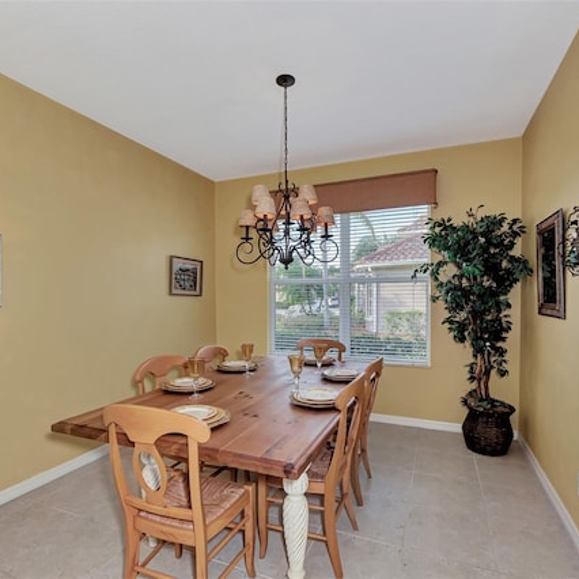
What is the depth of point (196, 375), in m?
2.11
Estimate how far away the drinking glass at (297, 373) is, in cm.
221.9
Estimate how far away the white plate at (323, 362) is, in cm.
293.6
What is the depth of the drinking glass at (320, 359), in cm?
283.2
